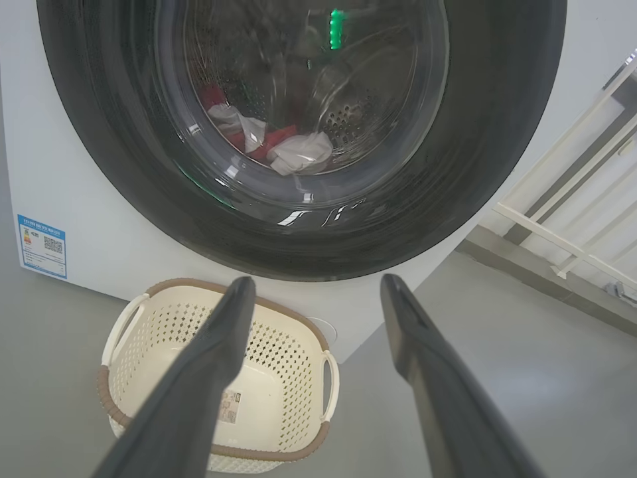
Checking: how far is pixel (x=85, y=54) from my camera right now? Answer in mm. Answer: The distance from the camera to pixel (x=85, y=54) is 303 mm.
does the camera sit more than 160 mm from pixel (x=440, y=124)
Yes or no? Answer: Yes.
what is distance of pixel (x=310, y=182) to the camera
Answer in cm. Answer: Along the camera's viewing axis, pixel (x=310, y=182) is 46.3 cm out.
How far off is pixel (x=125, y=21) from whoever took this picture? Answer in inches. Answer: Pixel (x=125, y=21) appears at a camera distance of 12.0 in.
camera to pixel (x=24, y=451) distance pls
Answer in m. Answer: Pixel (x=24, y=451) sits 0.364 m from the camera.
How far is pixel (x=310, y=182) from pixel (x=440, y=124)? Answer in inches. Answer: Pixel (x=310, y=182) and pixel (x=440, y=124) are 7.4 in apart.
